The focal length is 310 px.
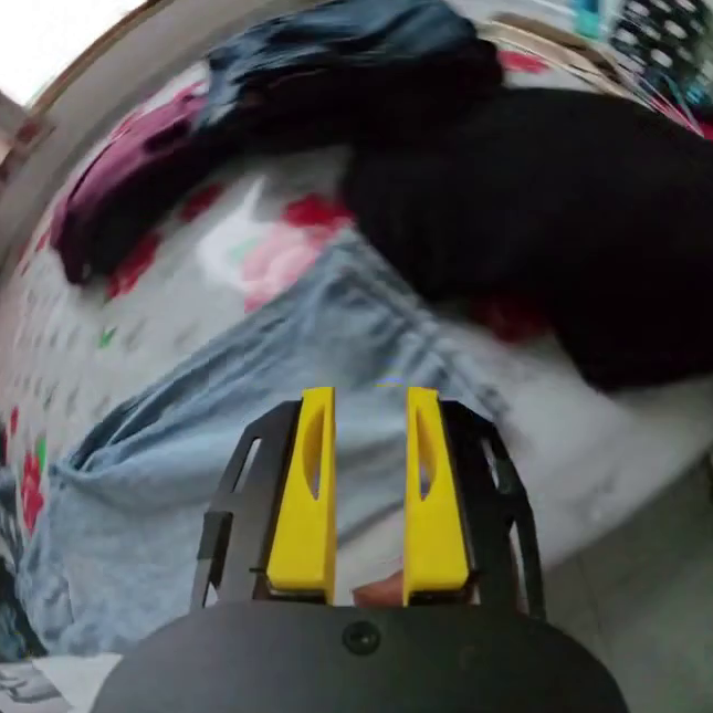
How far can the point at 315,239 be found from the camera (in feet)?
1.001

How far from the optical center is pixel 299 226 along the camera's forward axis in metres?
0.318

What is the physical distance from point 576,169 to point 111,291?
0.586m

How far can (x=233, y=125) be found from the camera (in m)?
0.279

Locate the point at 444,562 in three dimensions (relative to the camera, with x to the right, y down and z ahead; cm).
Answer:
(2.0, 4.4, 5.6)

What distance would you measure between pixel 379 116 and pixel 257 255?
212 mm

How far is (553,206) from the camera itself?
0.539 feet

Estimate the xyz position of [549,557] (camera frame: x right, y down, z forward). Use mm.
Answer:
(136, 133, 161)

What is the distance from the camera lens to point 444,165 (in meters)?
0.217

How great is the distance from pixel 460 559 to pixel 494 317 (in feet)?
0.661

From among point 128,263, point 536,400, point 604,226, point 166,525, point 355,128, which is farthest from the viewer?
point 128,263

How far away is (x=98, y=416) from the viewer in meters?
0.328

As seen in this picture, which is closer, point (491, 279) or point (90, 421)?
point (491, 279)

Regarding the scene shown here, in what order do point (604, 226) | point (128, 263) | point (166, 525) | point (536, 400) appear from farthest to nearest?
point (128, 263), point (166, 525), point (536, 400), point (604, 226)

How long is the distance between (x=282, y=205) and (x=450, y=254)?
22.3 centimetres

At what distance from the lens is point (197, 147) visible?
13.71 inches

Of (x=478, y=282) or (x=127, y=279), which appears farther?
(x=127, y=279)

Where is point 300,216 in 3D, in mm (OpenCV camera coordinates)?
(-60, -155, 323)

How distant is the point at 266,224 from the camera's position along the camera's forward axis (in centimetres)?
33.3

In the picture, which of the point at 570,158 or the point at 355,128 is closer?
the point at 570,158

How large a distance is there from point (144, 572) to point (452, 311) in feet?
1.363

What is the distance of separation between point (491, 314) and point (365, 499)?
0.165 meters

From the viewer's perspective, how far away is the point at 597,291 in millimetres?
164
